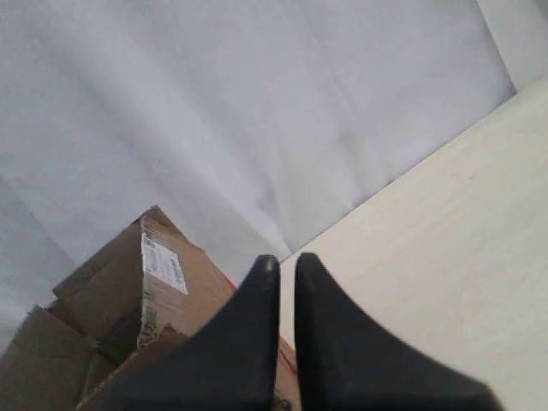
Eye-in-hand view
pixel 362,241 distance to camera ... 598 mm
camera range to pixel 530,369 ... 308 mm
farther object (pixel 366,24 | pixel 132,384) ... pixel 366,24
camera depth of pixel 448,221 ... 509 mm
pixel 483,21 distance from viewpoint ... 620 mm
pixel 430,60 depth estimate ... 630 mm
